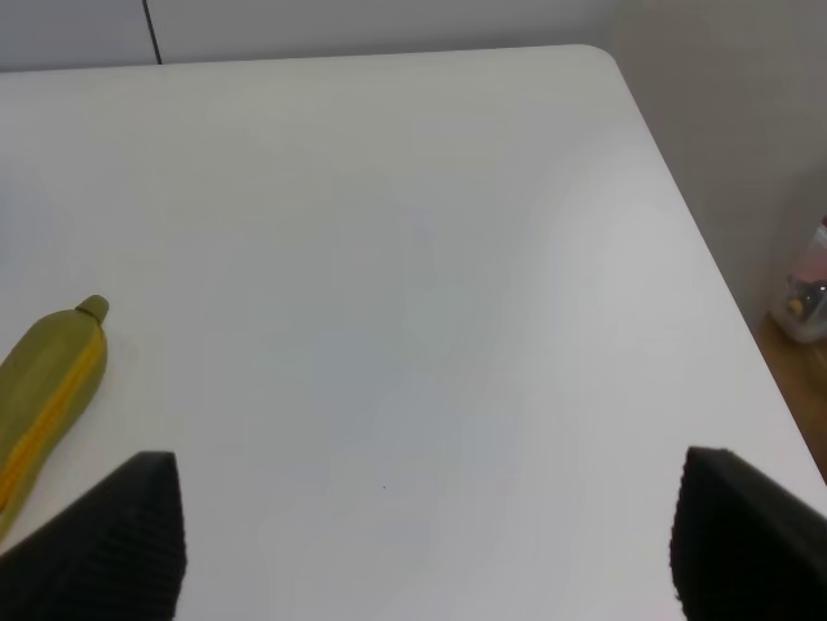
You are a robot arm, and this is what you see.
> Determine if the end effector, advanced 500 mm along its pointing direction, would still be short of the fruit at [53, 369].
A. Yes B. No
B
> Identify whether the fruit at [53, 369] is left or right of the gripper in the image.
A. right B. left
B
